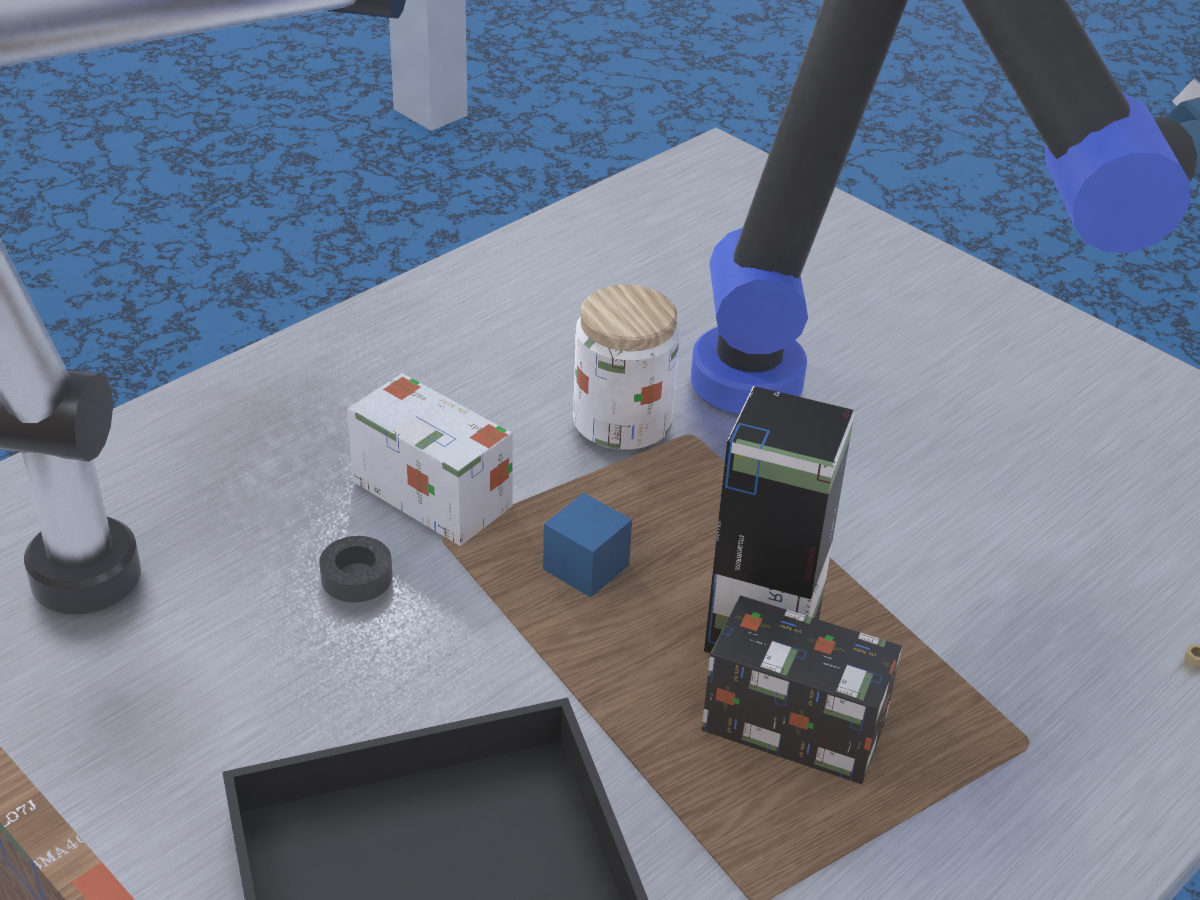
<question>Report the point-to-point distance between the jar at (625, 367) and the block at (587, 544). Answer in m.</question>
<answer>0.18 m.</answer>
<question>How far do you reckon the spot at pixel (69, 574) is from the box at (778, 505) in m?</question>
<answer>0.54 m.</answer>
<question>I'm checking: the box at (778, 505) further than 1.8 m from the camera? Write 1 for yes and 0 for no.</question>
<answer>0</answer>
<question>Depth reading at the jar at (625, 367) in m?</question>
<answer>1.37 m.</answer>
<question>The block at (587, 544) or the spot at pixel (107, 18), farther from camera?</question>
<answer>The block at (587, 544).</answer>
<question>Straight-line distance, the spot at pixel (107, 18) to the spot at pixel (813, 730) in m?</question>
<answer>0.66 m.</answer>
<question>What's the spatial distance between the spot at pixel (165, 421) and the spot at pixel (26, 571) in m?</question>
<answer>0.23 m.</answer>
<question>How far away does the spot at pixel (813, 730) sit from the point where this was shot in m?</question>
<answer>1.14 m.</answer>
